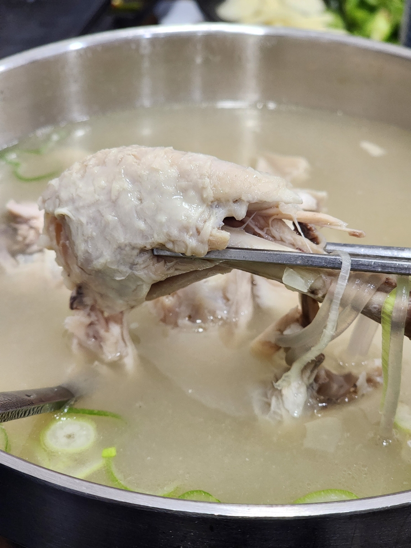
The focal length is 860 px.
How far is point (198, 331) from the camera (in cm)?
43.6
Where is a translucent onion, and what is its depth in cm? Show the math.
Location: (295, 372)
Edge pixels: (287, 410), (350, 257)
Size in pixels = √((350 - 287)² + (410 - 257)²) = 165 px
Actual size ≈ 7.4 cm
Distance from the camera = focal length · actual size / size in pixels = 860 · 7.4 / 165 = 38.6 cm
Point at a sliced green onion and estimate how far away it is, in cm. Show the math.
Location: (326, 496)
Edge pixels: (294, 500), (355, 495)
Size in pixels = √((355 - 294)² + (500 - 495)²) = 61 px
Actual size ≈ 2.5 cm
Distance from the camera = focal length · actual size / size in pixels = 860 · 2.5 / 61 = 35.2 cm
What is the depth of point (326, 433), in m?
0.386
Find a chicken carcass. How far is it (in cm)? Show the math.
Location: (147, 219)
Edge pixels: (60, 263), (279, 178)
Size in pixels = √((279 - 60)² + (263 - 178)²) = 235 px
Actual size ≈ 9.7 cm
Distance from the camera = focal length · actual size / size in pixels = 860 · 9.7 / 235 = 35.5 cm
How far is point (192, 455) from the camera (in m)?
0.375
